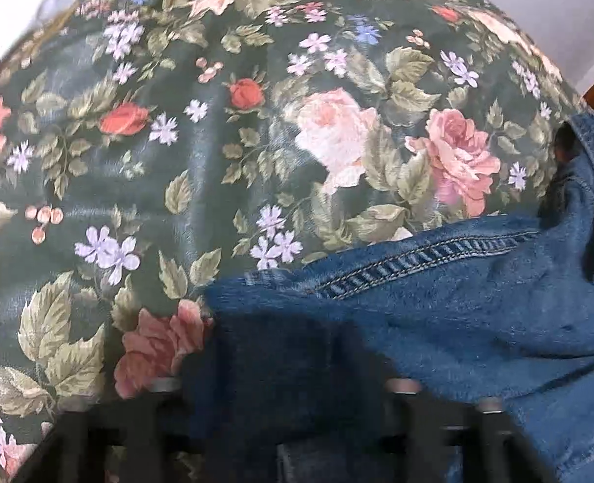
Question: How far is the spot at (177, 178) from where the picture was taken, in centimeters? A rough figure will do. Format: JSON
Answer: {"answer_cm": 12}

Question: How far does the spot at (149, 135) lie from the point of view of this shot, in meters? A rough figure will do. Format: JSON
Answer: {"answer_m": 0.12}

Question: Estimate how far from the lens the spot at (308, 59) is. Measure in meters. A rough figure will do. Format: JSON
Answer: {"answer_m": 0.14}

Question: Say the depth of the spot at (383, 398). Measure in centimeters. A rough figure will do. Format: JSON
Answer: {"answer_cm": 8}

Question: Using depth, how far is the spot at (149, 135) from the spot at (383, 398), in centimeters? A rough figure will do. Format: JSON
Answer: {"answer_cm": 14}

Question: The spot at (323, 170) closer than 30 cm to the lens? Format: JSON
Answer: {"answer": true}

